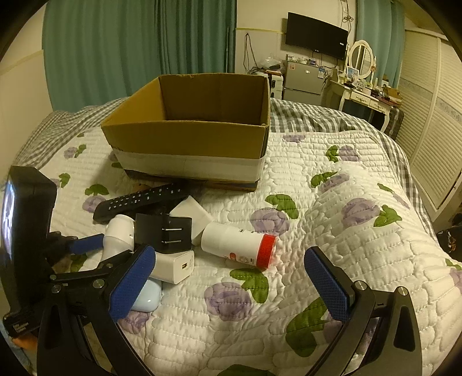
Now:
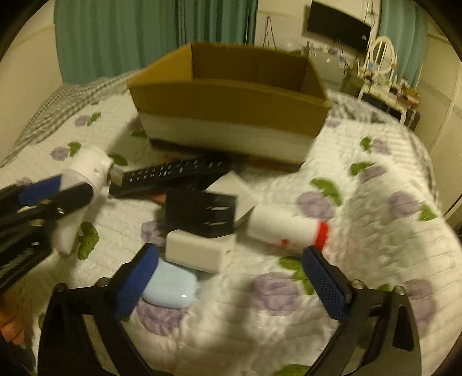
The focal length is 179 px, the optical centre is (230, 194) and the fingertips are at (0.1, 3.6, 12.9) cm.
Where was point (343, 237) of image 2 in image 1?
[294, 249]
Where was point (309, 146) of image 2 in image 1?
[258, 167]
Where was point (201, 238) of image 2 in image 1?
[159, 254]
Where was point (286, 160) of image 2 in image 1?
[240, 181]
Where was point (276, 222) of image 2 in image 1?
[224, 238]
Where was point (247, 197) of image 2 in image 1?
[202, 217]
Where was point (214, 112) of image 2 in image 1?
[169, 146]
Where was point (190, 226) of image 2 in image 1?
[152, 245]
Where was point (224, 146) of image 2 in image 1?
[185, 173]
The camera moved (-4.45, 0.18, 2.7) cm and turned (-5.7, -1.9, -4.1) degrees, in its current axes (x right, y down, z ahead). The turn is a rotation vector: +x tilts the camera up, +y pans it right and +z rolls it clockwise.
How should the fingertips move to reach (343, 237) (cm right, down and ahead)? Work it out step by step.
In image 1: (294, 249)
Lens distortion: too large to triangulate
Estimated depth ≈ 15.8 cm
Right of the camera ≈ 11.9 cm
Down from the camera ≈ 4.6 cm
Offset = (right, down, depth) − fingertips = (11.9, 4.6, 15.8) − (0.1, 3.6, 12.9) = (11.8, 1.0, 2.9) cm
Between the fingers? no
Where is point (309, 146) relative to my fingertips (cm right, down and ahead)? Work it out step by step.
In image 1: (258, 167)
Lens distortion: too large to triangulate
Estimated depth ≈ 17.7 cm
Right of the camera ≈ 8.6 cm
Down from the camera ≈ -5.2 cm
Offset = (right, down, depth) − fingertips = (8.6, -5.2, 17.7) − (0.1, 3.6, 12.9) = (8.5, -8.8, 4.8) cm
Between the fingers? no
